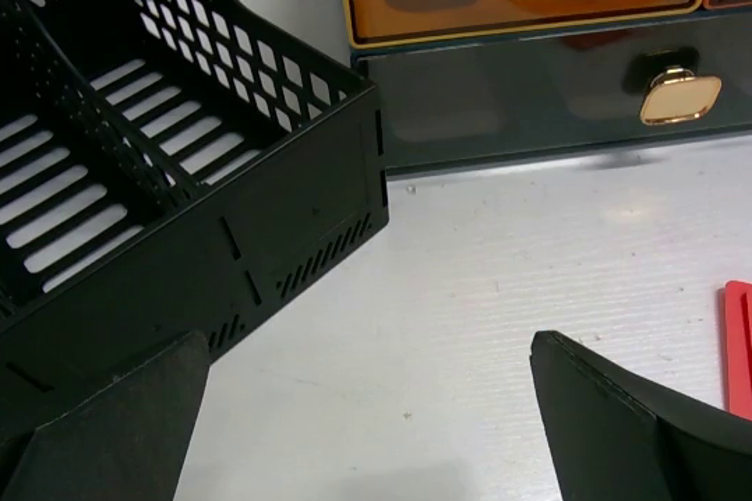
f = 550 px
Panning which way, right or left, would be sensible if you want the dark bottom drawer located at (498, 98) centred in the shot? -> right
If this image were split down the middle into two tiles, which tile would hold the gold knob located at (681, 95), left or right? -> right
For a person standing where the camera is and facing the same way, which hand, left or right, is nearer to the dark bottom drawer located at (498, 98)? -> right
Would panning the wrist camera slightly right bring the gold knob nearer the image centre? -> yes
